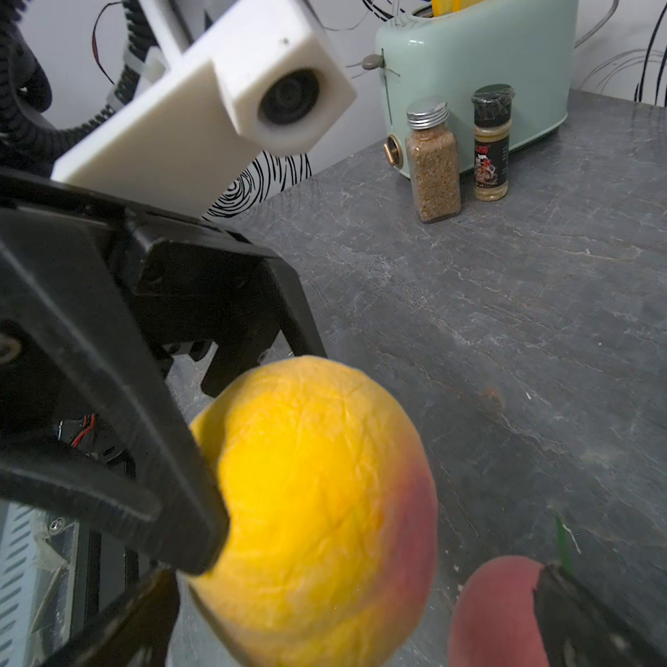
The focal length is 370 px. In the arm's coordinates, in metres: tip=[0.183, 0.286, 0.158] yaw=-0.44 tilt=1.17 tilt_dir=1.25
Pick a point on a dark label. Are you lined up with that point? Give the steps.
Dark label: at (491, 151)
Spot straight below the gripper: (358, 544)
Offset right in the picture ≈ 0.117 m
Offset up in the picture ≈ 0.381 m
Picture right, in the arm's axes = (cos(yaw), sin(yaw)) = (cos(-0.44), sin(-0.44)) = (0.905, -0.426)
Picture up, in the arm's axes = (-sin(yaw), cos(yaw)) = (0.426, 0.905)
Move = offset right · picture right + offset up · picture up = 0.117 · (0.905, -0.426) + 0.381 · (0.426, 0.905) = (0.268, 0.295) m
Goal = tip + move = (0.183, 0.286) + (0.268, 0.295) = (0.451, 0.581) m
Length of the move = √(0.268² + 0.295²) = 0.399 m
Lined up (within 0.02 m)? 0.399 ≥ 0.02, so no
